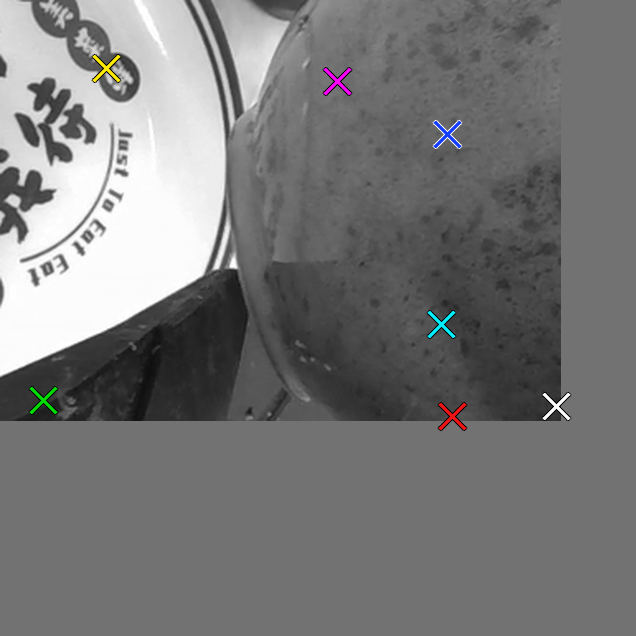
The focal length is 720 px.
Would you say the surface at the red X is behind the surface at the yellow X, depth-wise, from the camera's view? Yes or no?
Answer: No
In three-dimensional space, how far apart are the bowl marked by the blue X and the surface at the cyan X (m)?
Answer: 0.028 meters
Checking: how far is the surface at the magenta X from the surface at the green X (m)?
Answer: 0.059 meters
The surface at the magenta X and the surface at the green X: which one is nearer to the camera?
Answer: The surface at the green X
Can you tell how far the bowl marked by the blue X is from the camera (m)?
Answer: 0.100 meters
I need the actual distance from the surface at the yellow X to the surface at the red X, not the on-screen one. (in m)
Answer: 0.219 meters
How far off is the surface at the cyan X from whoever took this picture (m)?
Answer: 0.103 meters
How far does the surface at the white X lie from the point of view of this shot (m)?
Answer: 0.098 meters
